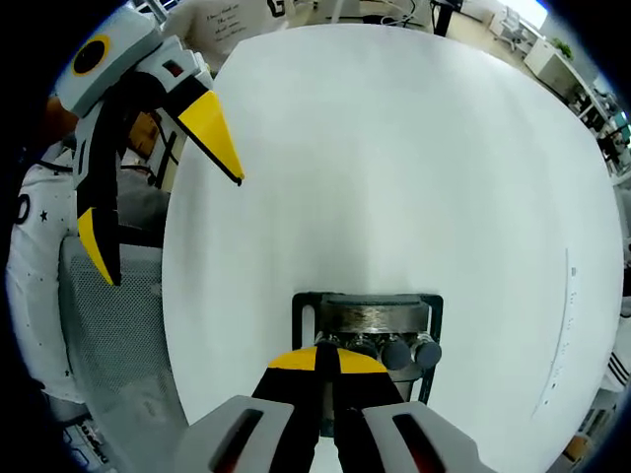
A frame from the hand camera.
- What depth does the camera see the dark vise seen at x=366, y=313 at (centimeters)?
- Around 13.9 centimeters.
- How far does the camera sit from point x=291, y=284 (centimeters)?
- 19.0 centimeters or so.
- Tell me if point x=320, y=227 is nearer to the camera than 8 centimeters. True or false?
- False
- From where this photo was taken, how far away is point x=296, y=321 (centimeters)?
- 18.2 centimeters.
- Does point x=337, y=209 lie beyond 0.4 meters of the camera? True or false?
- False
